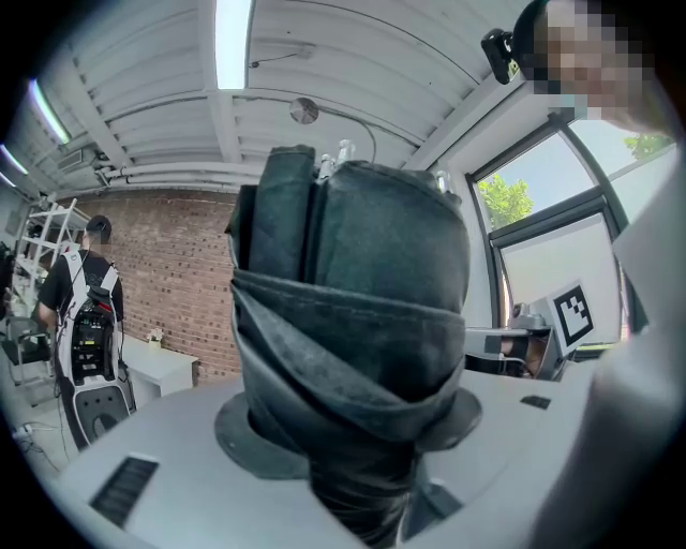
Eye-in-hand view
Measured from the camera, the surface at <266, 150> is 135.5 centimeters away.
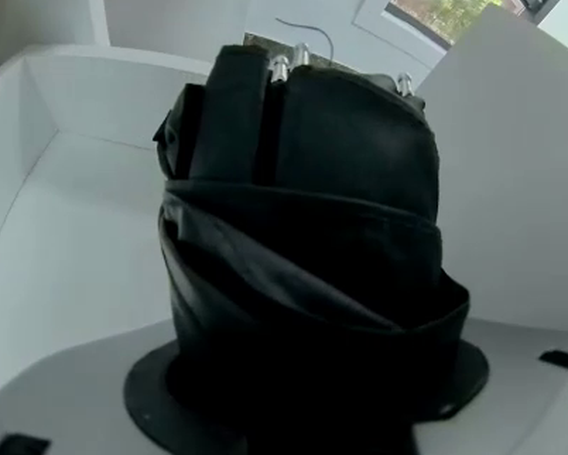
Measured from the camera, the surface at <353, 30> is 108.9 centimeters away.
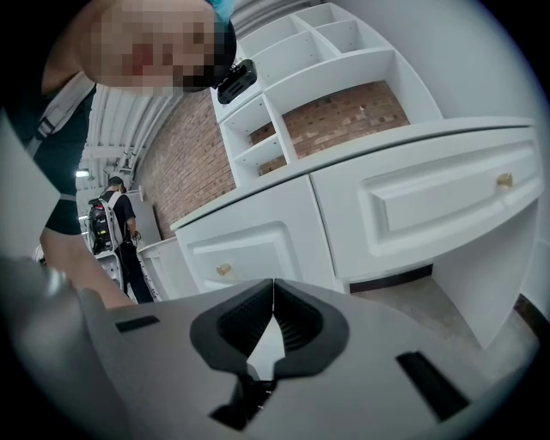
Measured from the camera, the white cabinet at <257, 241> is 20.5 centimeters away.
